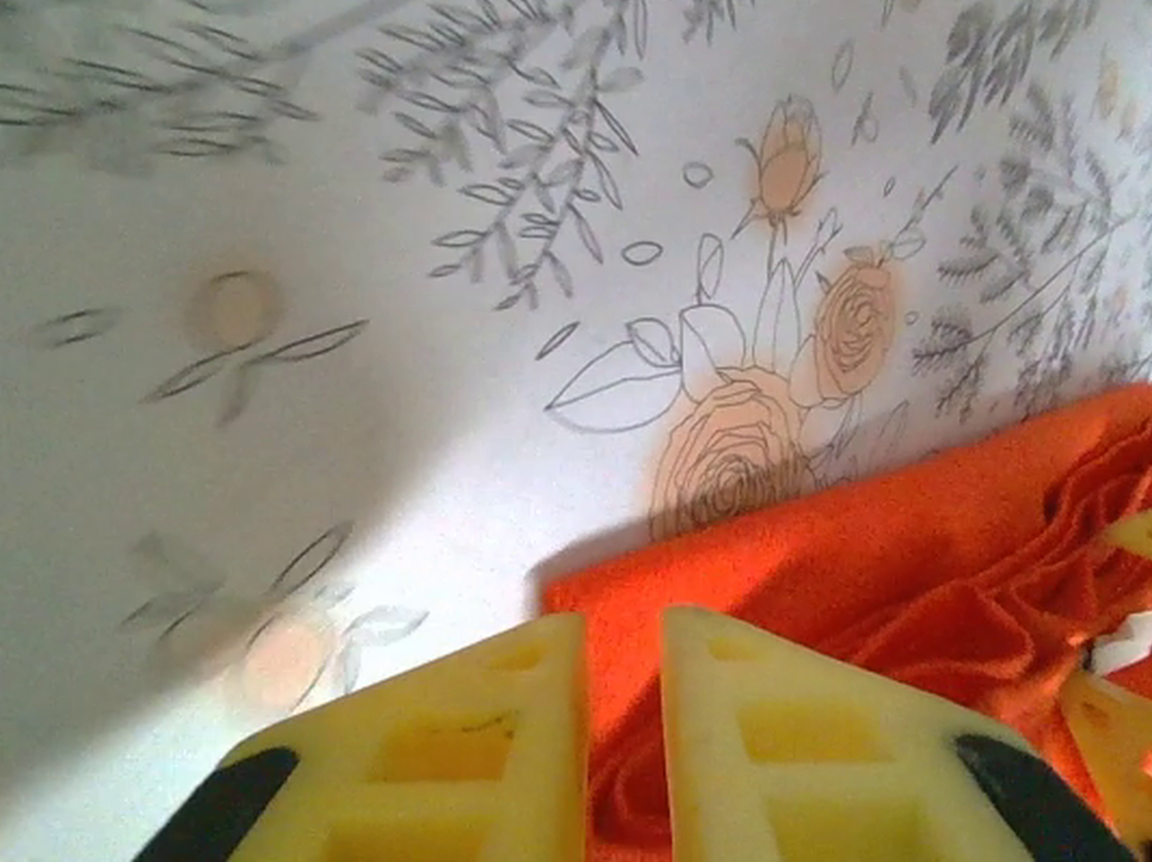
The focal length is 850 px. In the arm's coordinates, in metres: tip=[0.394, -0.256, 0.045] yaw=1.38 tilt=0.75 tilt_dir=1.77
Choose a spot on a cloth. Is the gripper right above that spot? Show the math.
Cloth: pixel (956, 575)
Where the gripper would land: (488, 568)
Gap right in the picture ≈ 0.099 m
Gap up in the picture ≈ -0.029 m
Picture right, in the arm's axes = (cos(yaw), sin(yaw)) = (cos(1.38), sin(1.38)) = (0.190, 0.982)
Picture up, in the arm's axes = (-sin(yaw), cos(yaw)) = (-0.982, 0.190)
Move = gap right × picture right + gap up × picture up = 0.099 × (0.190, 0.982) + (-0.029) × (-0.982, 0.190) = (0.047, 0.092) m
New position = tip + move = (0.394, -0.256) + (0.047, 0.092) = (0.441, -0.164) m
Distance to move = √(0.047² + 0.092²) = 0.103 m
Lined up (within 0.02 m)? 0.103 ≥ 0.02, so no
